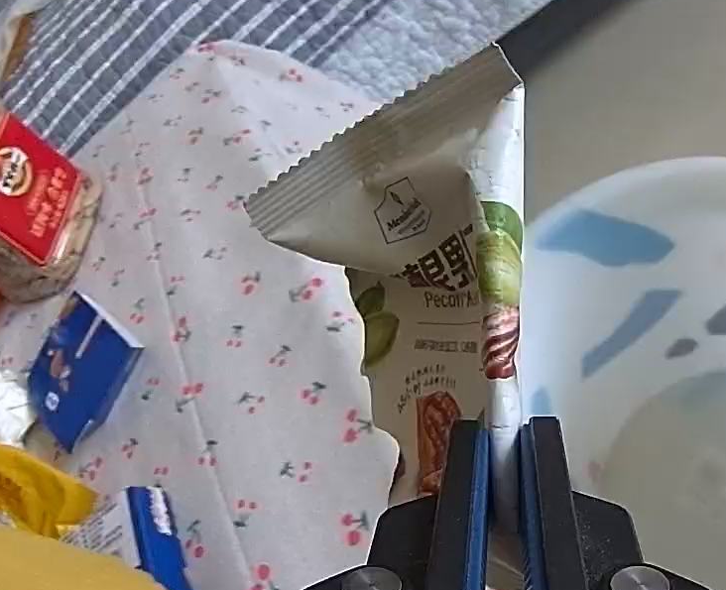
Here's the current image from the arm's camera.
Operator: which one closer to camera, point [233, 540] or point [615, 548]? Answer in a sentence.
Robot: Depth-wise, of point [233, 540] and point [615, 548], the nearer is point [615, 548].
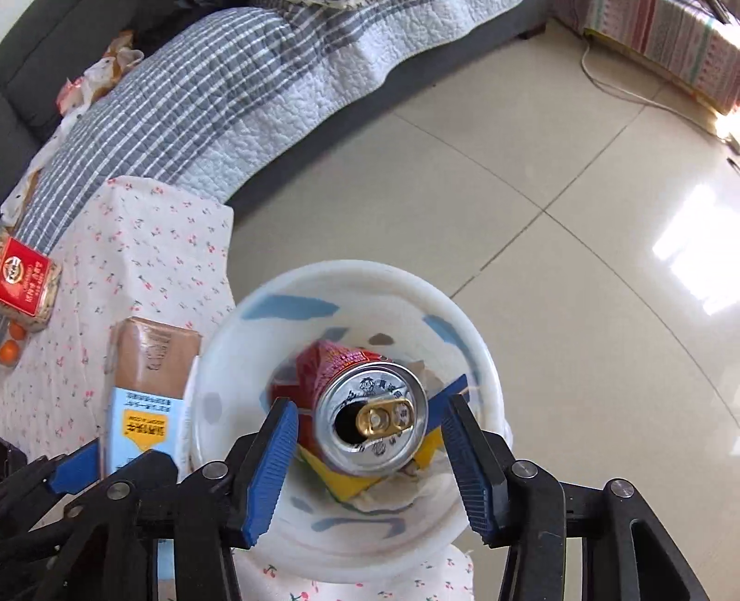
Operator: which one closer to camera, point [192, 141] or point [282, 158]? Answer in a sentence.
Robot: Depth-wise, of point [192, 141] and point [282, 158], the nearer is point [192, 141].
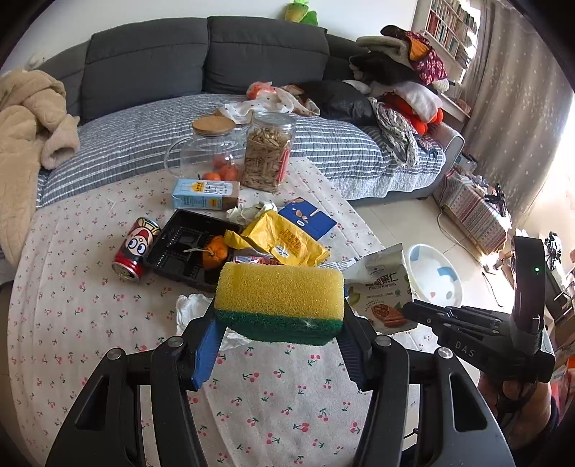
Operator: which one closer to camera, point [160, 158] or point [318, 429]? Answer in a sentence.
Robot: Depth-wise, of point [160, 158] and point [318, 429], the nearer is point [318, 429].
